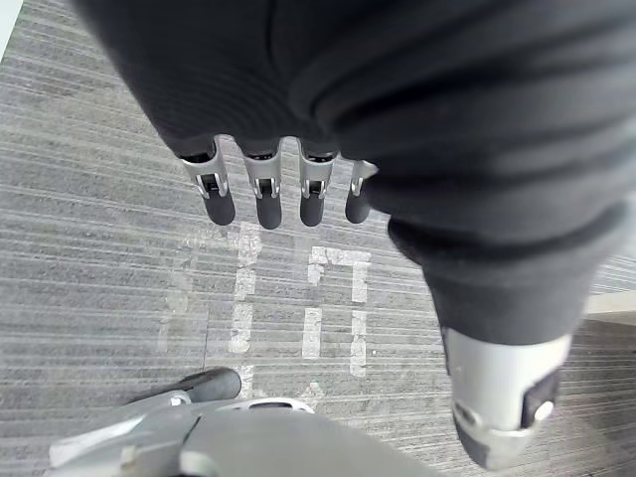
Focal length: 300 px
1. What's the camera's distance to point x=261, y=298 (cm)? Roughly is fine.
61
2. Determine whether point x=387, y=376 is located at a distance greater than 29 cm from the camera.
yes
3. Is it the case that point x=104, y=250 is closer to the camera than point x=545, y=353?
no
